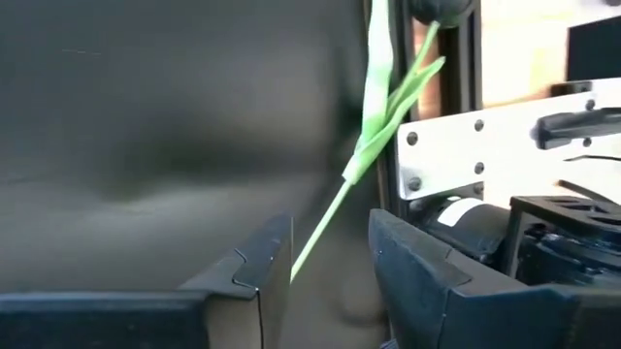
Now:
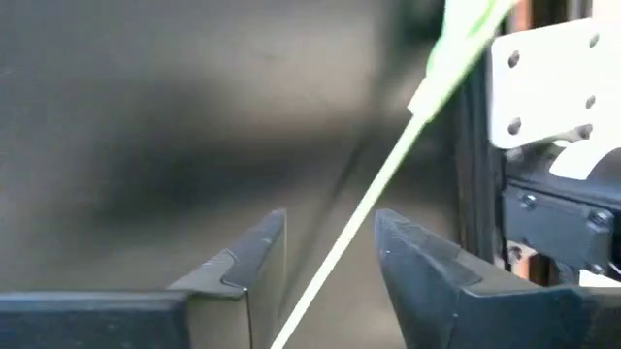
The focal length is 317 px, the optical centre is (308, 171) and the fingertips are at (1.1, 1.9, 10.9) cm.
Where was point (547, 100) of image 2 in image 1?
[443, 166]
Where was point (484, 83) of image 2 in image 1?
[393, 155]
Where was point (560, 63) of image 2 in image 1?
[452, 141]
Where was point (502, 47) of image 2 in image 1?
[405, 131]
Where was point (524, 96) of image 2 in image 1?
[425, 163]
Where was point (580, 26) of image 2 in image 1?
[468, 116]
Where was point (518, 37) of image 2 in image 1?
[418, 124]
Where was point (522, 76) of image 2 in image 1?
[422, 150]
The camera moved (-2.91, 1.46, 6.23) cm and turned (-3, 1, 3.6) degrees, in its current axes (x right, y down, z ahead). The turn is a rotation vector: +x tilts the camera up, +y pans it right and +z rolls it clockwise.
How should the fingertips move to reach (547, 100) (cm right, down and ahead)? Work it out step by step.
Match in image 1: (443, 166)
Lens distortion: small
Without the rotation = (443, 166) rotated by (3, -1, -3.6) degrees = (436, 141)
Parallax in x = 436 - 547 = -111 px
Pixels from centre = 436 - 308 = 128 px
Depth = (focal length × move right - pixels from centre × move ahead) / parallax = (317 × (-2.91) - 128 × 6.23) / (-111) = (-922.47 - 797.44) / (-111) = -1719.91 / (-111) = 15.5 cm
Right of the camera ≈ 11.9 cm
Down from the camera ≈ -3.5 cm
Offset = (right, down, depth) - fingertips = (11.9, -3.5, 15.5) - (1.1, 1.9, 10.9) = (10.8, -5.4, 4.6) cm
Between the fingers? no
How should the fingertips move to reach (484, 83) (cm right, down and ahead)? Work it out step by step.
Match in image 1: (393, 155)
Lens distortion: small
Without the rotation = (393, 155) rotated by (3, -1, -3.6) degrees = (386, 133)
Parallax in x = 386 - 484 = -98 px
Pixels from centre = 386 - 308 = 78 px
Depth = (focal length × move right - pixels from centre × move ahead) / parallax = (317 × (-2.91) - 78 × 6.23) / (-98) = (-922.47 - 485.94) / (-98) = -1408.41 / (-98) = 14.4 cm
Right of the camera = (x - centre x) × depth / focal length = (484 - 308) × 14.4 / 317 = 8.0 cm
Down from the camera = (y - centre y) × depth / focal length = (83 - 171) × 14.4 / 317 = -4.0 cm
Offset = (right, down, depth) - fingertips = (8.0, -4.0, 14.4) - (1.1, 1.9, 10.9) = (6.9, -5.9, 3.5) cm
Between the fingers? no
